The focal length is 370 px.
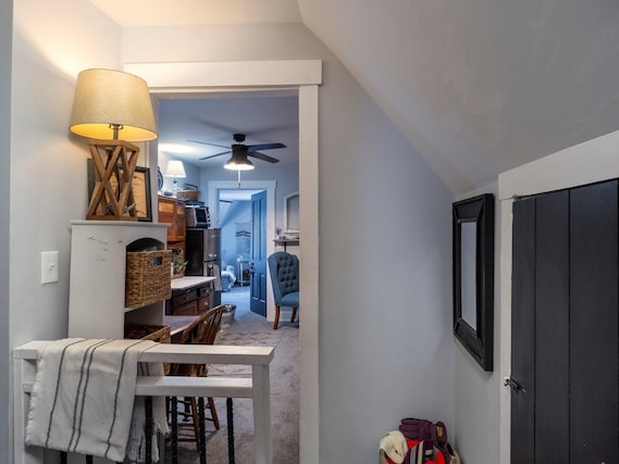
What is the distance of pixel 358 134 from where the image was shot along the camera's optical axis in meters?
1.92

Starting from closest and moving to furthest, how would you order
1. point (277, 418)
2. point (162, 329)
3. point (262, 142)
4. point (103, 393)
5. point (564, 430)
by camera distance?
point (564, 430)
point (103, 393)
point (162, 329)
point (277, 418)
point (262, 142)

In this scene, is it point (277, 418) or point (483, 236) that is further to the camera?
point (277, 418)

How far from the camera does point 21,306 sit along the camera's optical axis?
1.37m

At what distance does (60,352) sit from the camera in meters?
1.31

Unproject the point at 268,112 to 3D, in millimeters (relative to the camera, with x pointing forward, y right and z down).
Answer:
(3570, -396, -1143)

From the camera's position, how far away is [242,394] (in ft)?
4.11

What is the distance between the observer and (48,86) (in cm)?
149

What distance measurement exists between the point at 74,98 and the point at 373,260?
154cm

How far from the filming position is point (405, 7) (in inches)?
39.1

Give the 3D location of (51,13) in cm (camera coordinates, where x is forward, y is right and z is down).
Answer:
(150, -105, -89)

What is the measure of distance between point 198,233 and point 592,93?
4795 mm

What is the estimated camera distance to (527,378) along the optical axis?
1.04 metres

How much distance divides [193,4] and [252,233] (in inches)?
197

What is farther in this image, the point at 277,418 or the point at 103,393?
the point at 277,418

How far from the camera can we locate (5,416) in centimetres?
134

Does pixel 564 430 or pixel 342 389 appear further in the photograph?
pixel 342 389

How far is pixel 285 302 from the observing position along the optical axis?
5.22 metres

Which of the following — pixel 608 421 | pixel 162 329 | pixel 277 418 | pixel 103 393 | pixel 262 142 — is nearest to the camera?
pixel 608 421

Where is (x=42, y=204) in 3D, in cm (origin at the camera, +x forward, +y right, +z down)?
(147, -106, -11)

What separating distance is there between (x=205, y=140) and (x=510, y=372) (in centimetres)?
426

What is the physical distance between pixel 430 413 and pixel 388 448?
0.93 feet

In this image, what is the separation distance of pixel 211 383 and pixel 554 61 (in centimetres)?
127
